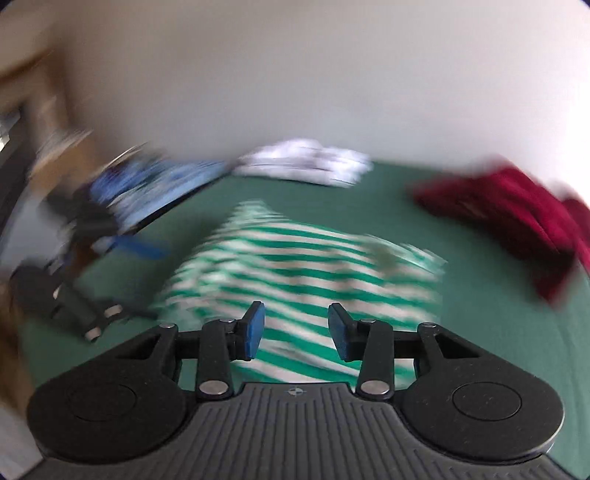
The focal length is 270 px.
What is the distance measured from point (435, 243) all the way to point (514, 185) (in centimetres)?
19.4

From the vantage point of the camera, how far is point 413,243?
0.372 m

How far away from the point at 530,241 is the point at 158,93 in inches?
45.57

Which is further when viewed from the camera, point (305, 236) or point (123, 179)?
point (123, 179)

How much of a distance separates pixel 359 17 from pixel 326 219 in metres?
0.475

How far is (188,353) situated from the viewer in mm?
84

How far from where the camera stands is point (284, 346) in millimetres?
216

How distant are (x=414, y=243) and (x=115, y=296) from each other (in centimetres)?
47.5

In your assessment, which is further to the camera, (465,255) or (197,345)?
(465,255)

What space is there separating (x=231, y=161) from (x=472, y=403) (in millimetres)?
914

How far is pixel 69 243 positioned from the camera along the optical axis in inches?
7.48

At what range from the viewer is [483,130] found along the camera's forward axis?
474 mm

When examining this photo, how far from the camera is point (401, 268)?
267mm

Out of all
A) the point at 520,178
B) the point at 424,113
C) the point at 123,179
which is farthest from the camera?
the point at 123,179

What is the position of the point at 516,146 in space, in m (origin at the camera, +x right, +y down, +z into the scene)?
(0.492, -0.224, 0.449)

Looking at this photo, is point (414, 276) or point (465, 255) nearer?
point (414, 276)

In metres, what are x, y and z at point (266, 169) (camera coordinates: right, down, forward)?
(-0.081, -0.177, 0.624)

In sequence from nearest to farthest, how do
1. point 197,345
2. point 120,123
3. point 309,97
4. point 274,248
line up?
point 197,345, point 274,248, point 309,97, point 120,123

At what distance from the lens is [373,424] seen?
4.6 cm

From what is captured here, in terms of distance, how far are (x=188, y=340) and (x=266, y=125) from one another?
74.5 cm

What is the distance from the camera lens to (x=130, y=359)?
6.9 cm

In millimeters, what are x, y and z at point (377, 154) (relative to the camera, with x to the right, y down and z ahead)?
(192, -225, 640)

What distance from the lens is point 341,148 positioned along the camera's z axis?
26.55 inches
